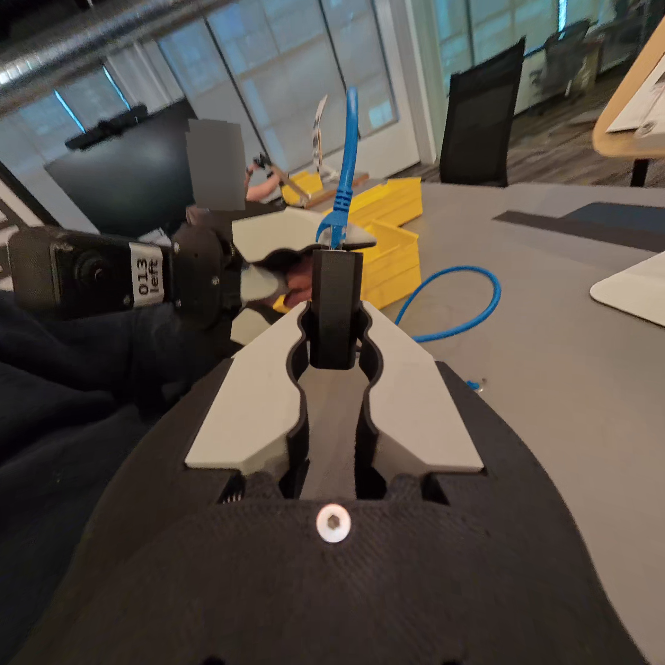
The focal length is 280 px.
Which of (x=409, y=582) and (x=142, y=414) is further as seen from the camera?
(x=142, y=414)

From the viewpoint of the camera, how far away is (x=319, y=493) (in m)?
0.29

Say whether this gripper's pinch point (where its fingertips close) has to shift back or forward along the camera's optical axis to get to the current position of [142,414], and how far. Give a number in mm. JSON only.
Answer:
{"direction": "forward", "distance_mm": 210}

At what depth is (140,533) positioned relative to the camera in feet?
0.17

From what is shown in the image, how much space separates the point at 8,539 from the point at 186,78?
5.42 metres

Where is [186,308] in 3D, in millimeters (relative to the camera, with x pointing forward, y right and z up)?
(204, -107, 17)

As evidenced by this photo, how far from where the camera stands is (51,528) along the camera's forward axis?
0.21m

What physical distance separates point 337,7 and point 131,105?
310.4cm

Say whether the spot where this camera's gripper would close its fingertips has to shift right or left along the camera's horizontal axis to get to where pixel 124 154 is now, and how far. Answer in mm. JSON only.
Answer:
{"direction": "left", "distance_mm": 2220}

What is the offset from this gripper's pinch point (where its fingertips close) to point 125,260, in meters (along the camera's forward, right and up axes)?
(0.013, -0.123, 0.028)

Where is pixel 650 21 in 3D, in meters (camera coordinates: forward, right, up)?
(3.274, 3.733, 3.648)

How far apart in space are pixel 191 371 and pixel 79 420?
0.12 meters

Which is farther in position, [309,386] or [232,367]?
[309,386]

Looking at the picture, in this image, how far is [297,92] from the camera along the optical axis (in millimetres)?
4165

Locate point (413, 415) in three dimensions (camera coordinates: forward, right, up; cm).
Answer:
(7.5, 2.2, -2.2)

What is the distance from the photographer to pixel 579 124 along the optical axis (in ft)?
10.49

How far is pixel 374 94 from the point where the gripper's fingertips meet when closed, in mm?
5677

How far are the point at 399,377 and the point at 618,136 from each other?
412 millimetres

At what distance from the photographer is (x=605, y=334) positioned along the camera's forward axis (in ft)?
1.02

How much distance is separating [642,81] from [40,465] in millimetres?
668

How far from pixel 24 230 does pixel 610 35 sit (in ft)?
22.79

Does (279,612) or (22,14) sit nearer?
(279,612)

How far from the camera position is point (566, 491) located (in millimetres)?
219

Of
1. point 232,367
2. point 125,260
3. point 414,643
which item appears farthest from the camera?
point 125,260

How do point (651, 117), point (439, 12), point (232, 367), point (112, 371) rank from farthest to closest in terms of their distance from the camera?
point (439, 12), point (112, 371), point (651, 117), point (232, 367)

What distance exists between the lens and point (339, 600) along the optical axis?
4.1 centimetres

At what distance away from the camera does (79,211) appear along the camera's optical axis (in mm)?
3883
